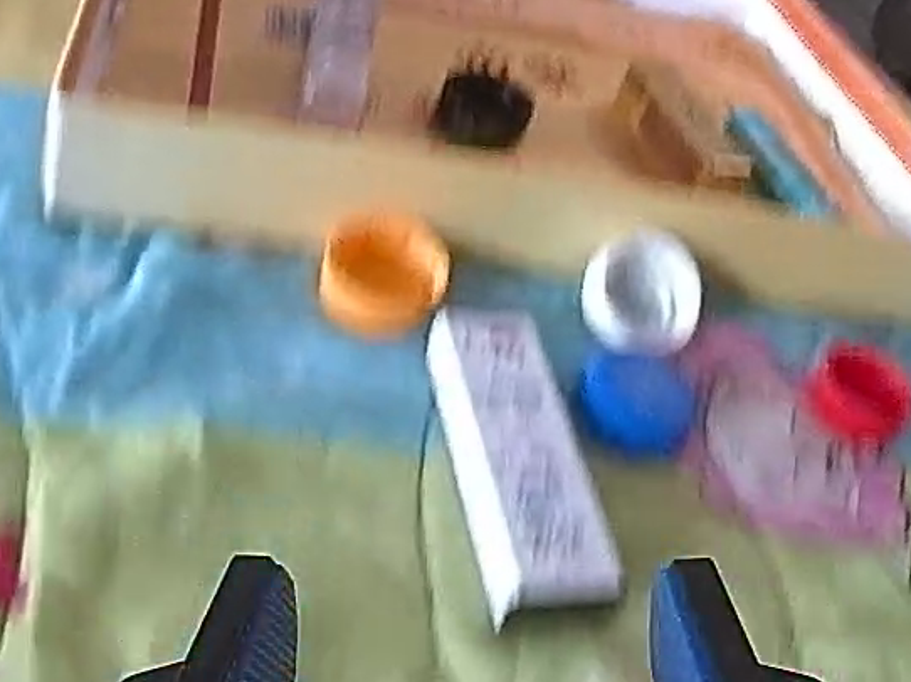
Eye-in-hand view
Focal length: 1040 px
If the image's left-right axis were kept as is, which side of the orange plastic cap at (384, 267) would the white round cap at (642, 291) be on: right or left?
right
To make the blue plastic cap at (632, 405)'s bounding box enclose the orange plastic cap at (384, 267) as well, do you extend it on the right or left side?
left
